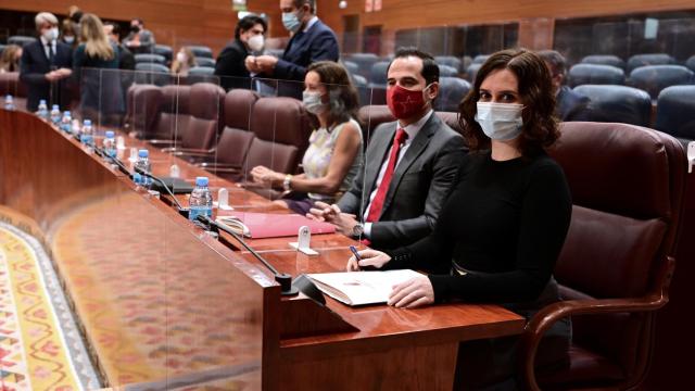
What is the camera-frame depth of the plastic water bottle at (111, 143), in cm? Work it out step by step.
Edge pixels: (109, 130), (111, 156)
Physical size across the line of sight ≈ 10.4 cm
Size in the image = √((111 − 109)² + (156 − 130)²) = 26 px
Focal length ≈ 710 px
Distance from the camera = focal length × physical size ÷ size in the image = 710 × 10.4 ÷ 26 = 284.0 cm
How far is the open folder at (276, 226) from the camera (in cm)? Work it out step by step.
Edge pixels: (218, 221), (334, 226)
Physical size across the line of sight ≈ 29.5 cm
Size in the image = √((334 − 218)² + (226 − 221)²) = 116 px
Distance from the camera = focal length × physical size ÷ size in the image = 710 × 29.5 ÷ 116 = 180.6 cm
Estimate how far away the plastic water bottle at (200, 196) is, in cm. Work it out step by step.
Edge pixels: (199, 176), (197, 220)
Physical size across the line of sight ≈ 10.4 cm
Size in the image = √((199 − 197)² + (220 − 176)²) = 44 px
Distance from the camera = focal length × physical size ÷ size in the image = 710 × 10.4 ÷ 44 = 167.8 cm
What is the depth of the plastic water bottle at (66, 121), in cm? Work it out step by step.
Edge pixels: (66, 110), (68, 132)
Physical size across the line of sight ≈ 11.4 cm
Size in the image = √((68 − 66)² + (132 − 110)²) = 22 px
Distance from the camera = focal length × physical size ÷ size in the image = 710 × 11.4 ÷ 22 = 367.9 cm
